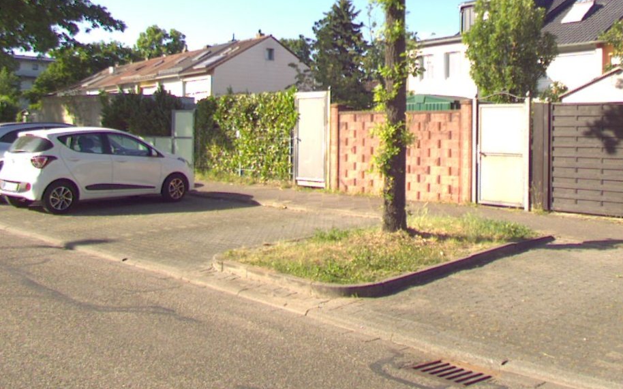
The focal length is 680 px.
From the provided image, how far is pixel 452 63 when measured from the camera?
33312 millimetres

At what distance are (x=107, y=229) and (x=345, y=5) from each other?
66.3 m

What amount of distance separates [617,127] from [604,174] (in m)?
0.76

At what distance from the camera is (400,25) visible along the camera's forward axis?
8292 mm

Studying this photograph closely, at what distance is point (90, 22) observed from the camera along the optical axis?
69.6 feet

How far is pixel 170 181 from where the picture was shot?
555 inches

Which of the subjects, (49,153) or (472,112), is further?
(472,112)

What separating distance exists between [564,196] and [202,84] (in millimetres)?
42060

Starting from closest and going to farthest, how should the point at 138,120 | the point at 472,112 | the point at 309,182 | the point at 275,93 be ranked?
the point at 472,112
the point at 309,182
the point at 138,120
the point at 275,93

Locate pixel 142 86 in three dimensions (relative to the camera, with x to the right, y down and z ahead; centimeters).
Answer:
(-1463, -925, 6015)

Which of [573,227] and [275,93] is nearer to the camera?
[573,227]

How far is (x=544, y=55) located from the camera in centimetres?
1691

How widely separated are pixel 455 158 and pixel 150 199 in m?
6.00

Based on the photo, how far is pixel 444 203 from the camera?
12.8 meters

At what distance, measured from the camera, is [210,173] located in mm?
18554

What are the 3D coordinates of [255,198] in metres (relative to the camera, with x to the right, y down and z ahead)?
(-1.30, 0.07, 16.54)

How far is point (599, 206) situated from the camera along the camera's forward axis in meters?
10.7

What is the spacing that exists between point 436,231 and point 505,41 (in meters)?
6.97

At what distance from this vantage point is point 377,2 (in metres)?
8.34

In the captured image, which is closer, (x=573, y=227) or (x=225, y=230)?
(x=573, y=227)

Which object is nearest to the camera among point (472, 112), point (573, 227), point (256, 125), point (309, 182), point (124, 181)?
point (573, 227)

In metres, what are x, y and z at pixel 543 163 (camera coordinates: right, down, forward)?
(3.96, -0.49, 11.29)

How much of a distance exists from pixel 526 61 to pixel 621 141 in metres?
5.72
